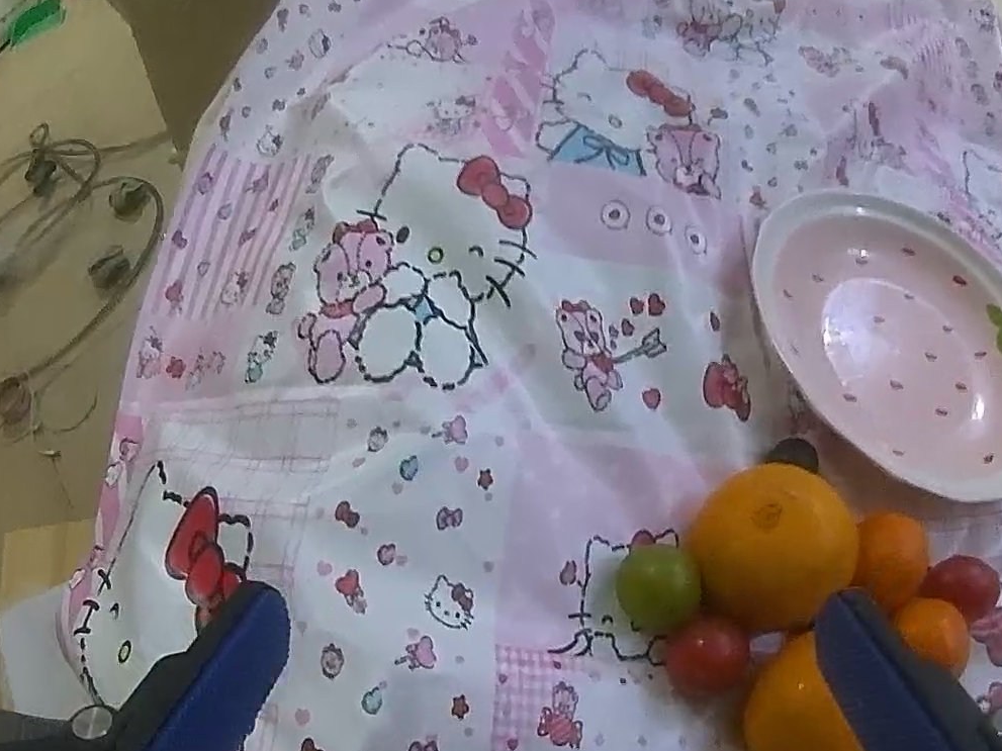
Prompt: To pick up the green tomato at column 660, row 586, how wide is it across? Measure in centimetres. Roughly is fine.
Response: 3 cm

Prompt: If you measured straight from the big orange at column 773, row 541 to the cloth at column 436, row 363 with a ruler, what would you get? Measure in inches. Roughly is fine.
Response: 6 in

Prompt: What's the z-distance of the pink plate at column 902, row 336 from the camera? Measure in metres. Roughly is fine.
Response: 0.31 m

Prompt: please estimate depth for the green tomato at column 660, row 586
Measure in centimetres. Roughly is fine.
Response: 20 cm

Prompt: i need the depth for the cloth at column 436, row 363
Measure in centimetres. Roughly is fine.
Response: 24 cm

